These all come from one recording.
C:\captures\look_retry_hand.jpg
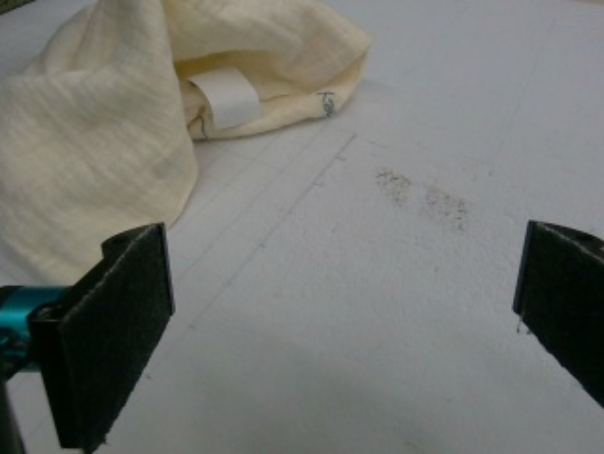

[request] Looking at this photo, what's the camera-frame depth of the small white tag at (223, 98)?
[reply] 22.8 centimetres.
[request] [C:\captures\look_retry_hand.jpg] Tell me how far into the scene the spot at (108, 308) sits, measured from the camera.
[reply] The camera is 7.2 centimetres from the spot at (108, 308).
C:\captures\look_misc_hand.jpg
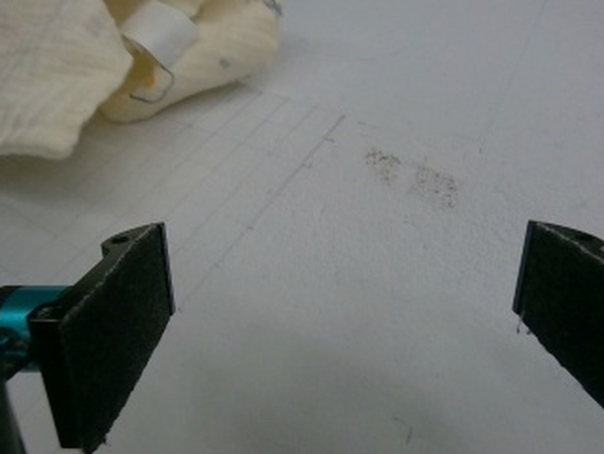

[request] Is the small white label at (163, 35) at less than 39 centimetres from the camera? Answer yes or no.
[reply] yes
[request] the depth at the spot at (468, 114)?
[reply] Maybe 23.0 centimetres.
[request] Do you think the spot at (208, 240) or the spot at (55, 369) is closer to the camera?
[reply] The spot at (55, 369) is the nearer one.
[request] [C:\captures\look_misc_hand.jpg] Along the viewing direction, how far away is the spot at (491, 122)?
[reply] About 22.3 centimetres from the camera.
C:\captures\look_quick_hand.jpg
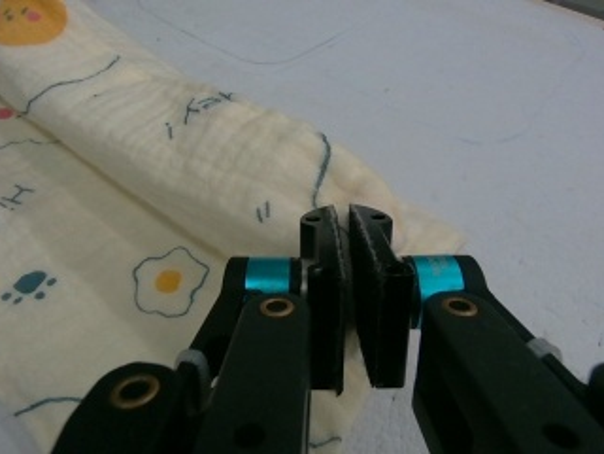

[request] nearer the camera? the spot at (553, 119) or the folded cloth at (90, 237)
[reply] the folded cloth at (90, 237)
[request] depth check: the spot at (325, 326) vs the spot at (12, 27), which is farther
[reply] It would be the spot at (12, 27).
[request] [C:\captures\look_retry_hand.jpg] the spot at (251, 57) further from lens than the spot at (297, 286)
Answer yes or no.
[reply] yes
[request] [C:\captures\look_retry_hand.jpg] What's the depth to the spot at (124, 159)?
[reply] The depth is 19.2 centimetres.
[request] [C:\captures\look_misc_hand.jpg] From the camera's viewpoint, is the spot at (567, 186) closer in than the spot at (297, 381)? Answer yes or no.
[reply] no
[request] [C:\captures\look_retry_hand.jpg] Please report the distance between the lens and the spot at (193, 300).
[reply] Depth: 16.9 centimetres.
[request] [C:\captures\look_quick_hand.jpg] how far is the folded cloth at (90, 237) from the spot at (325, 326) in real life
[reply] ~12.2 centimetres
